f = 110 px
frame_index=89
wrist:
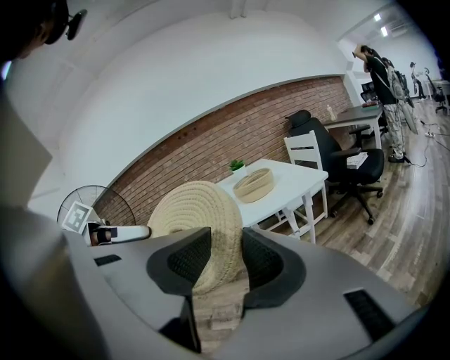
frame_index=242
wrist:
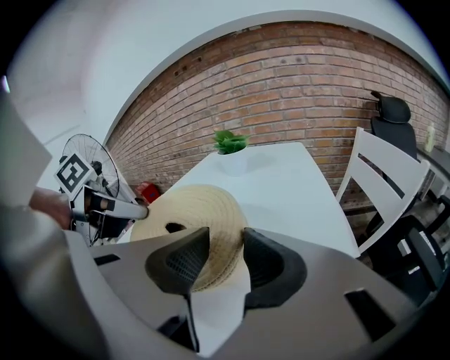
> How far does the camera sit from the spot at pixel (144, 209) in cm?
16.7
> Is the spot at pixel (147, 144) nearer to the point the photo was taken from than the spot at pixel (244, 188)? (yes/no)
no
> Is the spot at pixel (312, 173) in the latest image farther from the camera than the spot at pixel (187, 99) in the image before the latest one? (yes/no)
no
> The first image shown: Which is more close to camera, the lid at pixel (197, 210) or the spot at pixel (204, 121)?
lid at pixel (197, 210)
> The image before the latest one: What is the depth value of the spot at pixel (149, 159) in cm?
108.0
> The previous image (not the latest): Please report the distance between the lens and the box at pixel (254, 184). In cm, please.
47.0
